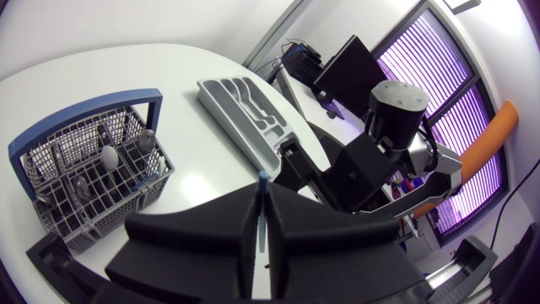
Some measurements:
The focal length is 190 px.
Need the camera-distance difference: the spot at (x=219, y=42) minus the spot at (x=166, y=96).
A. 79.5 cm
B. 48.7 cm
B
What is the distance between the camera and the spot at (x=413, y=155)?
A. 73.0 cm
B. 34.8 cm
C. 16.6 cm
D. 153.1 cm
C
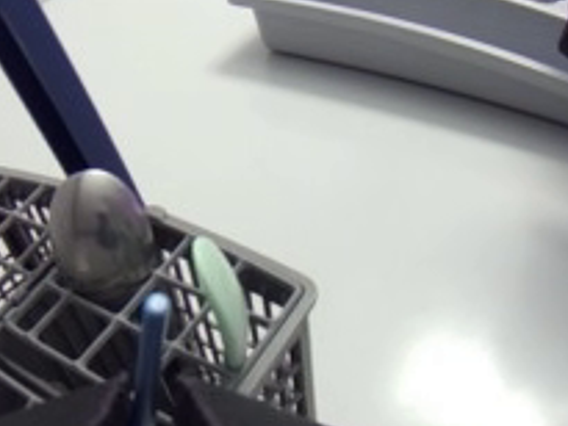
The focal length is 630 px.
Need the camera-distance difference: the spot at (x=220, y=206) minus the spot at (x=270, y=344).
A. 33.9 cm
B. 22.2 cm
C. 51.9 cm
B
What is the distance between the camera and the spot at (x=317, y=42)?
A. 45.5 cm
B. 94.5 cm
A
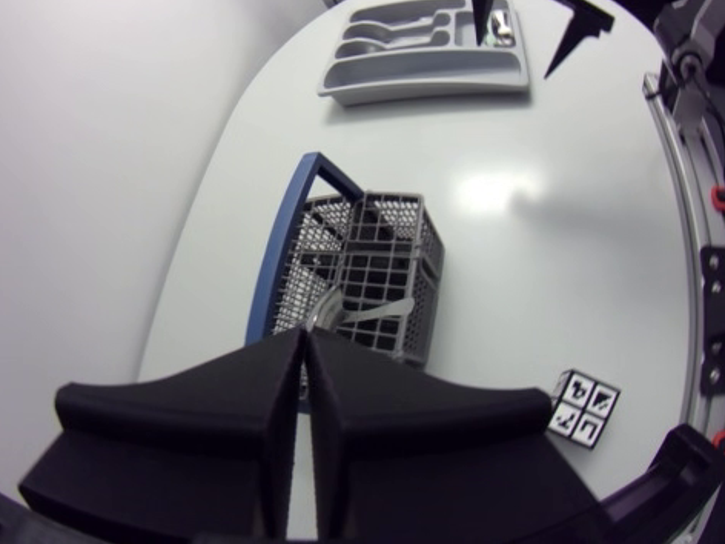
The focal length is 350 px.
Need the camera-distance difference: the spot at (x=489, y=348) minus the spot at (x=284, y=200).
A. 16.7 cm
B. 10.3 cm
B
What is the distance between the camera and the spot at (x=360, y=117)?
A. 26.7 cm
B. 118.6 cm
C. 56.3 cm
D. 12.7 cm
C
